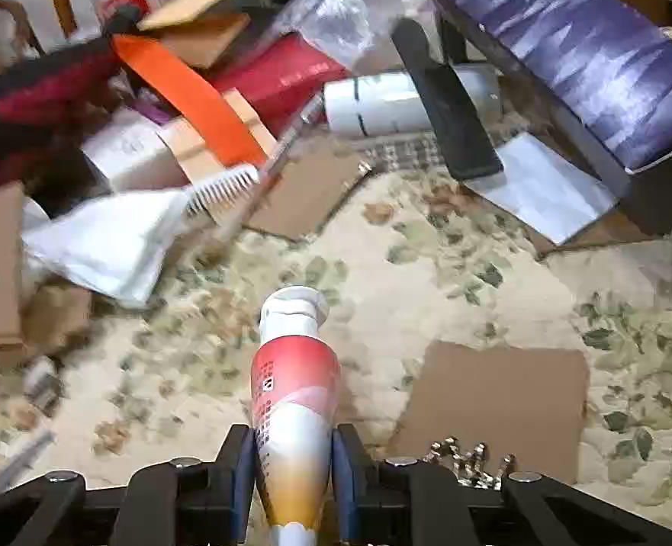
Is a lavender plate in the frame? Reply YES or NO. NO
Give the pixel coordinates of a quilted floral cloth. column 470, row 295
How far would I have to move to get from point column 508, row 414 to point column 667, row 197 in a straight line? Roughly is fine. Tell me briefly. Around 107 mm, point to point.
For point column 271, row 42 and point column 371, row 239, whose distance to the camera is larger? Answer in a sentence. That would be point column 271, row 42.
